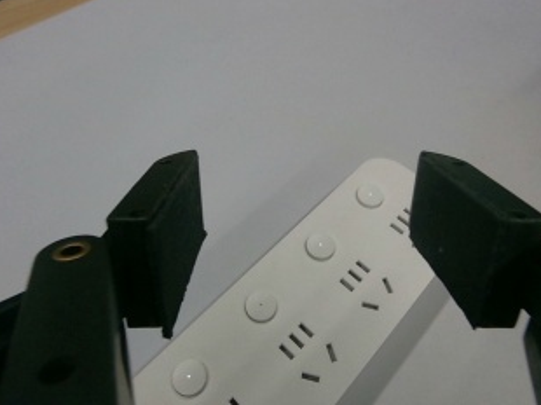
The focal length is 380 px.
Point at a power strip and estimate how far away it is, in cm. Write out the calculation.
Location: (280, 346)
Edge pixels: (253, 265), (357, 376)
Span in pixels = sqrt((357 - 253)^2 + (376 - 265)^2) = 152 px
Real span: about 6.8 cm
Distance from the camera = focal length * real span / span in pixels = 380 * 6.8 / 152 = 17.0 cm
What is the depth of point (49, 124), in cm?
28.1
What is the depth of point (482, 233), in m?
0.08
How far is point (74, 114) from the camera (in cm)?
28.8
